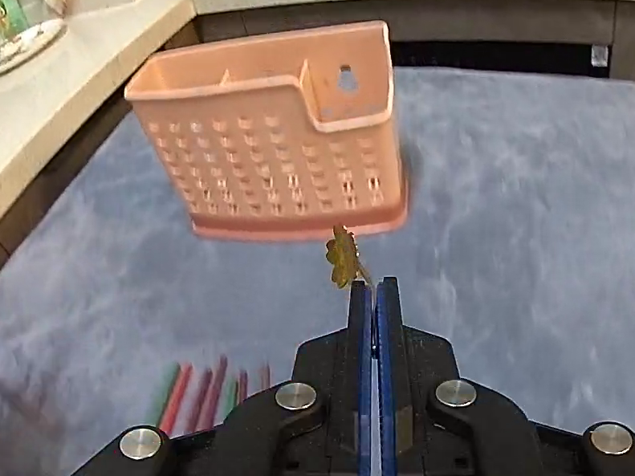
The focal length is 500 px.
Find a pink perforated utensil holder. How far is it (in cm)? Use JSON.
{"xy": [274, 136], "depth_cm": 33.1}
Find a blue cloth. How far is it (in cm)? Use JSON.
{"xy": [582, 238], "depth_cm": 35.1}
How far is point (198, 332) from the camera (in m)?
0.34
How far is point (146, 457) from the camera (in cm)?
6.1
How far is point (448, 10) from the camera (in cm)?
70.3
